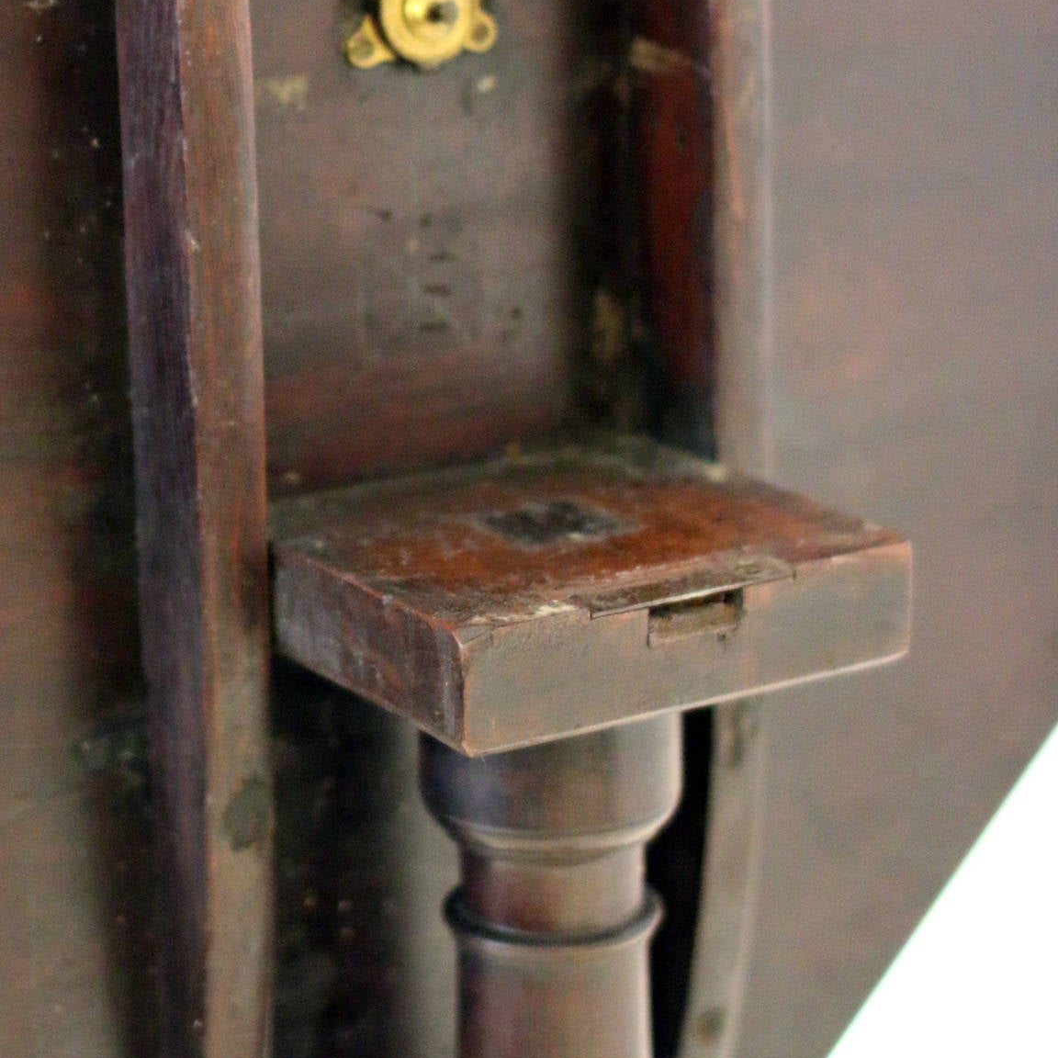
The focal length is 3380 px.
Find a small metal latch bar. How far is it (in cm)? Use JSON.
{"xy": [692, 582], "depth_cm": 92.5}
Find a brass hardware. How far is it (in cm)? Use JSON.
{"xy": [421, 5], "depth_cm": 101.8}
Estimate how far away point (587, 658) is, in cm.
90.6
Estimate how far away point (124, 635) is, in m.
1.00
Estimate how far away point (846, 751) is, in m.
1.18
